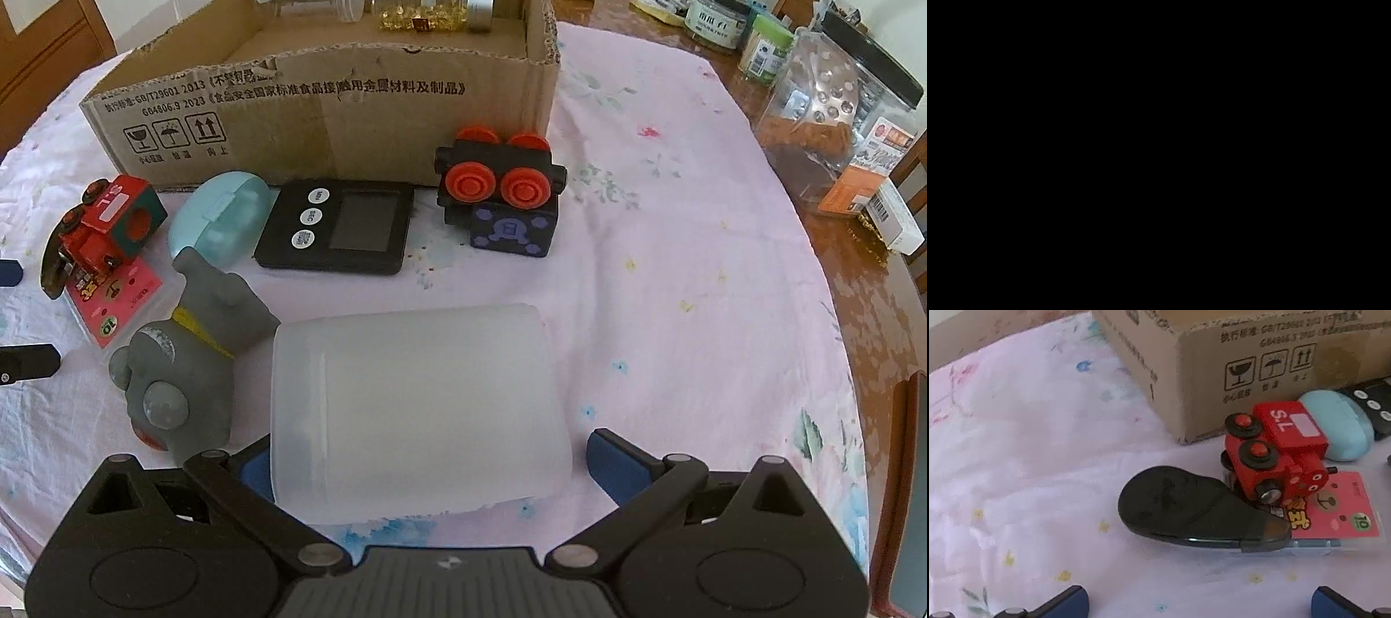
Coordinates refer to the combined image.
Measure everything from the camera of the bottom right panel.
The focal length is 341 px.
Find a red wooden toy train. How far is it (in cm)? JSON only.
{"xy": [1273, 451], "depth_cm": 14.9}
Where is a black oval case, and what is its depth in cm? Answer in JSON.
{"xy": [1191, 508], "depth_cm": 15.5}
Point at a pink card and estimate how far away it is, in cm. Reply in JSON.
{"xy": [1339, 508], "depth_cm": 16.6}
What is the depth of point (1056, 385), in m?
0.246
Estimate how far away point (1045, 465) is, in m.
0.192
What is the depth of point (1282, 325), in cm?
16.2
